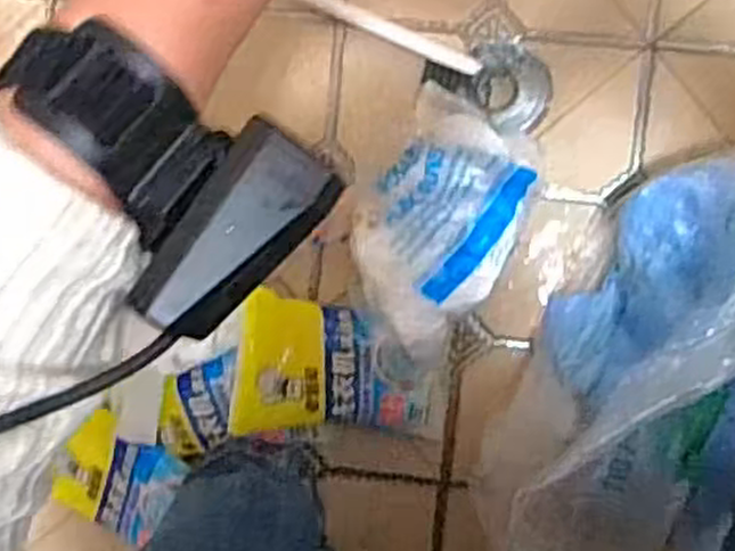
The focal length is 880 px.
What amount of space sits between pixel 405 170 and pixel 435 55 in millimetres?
83

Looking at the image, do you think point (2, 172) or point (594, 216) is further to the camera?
point (594, 216)

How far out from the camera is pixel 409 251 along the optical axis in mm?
596

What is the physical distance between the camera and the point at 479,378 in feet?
2.01

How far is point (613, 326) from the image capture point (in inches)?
22.27

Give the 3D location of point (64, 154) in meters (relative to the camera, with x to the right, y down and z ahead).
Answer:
(-0.083, -0.033, 0.244)

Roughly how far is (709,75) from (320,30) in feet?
0.87

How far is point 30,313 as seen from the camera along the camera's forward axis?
0.806ft

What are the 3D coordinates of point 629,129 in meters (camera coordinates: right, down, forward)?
(0.178, -0.100, 0.591)

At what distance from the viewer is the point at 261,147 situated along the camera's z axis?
262 millimetres

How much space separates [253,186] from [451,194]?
335 mm

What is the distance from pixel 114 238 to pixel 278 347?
12.75 inches

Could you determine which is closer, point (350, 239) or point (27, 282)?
point (27, 282)

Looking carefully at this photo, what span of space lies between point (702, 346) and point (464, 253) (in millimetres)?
197

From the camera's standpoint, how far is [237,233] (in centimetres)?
26.1

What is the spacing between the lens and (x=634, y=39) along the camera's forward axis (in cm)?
58.4

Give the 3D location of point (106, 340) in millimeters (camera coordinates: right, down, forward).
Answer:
(-83, 21, 283)

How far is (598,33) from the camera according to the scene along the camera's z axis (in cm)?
58.9

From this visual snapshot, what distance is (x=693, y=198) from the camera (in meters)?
0.52

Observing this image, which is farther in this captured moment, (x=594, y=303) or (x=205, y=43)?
(x=594, y=303)
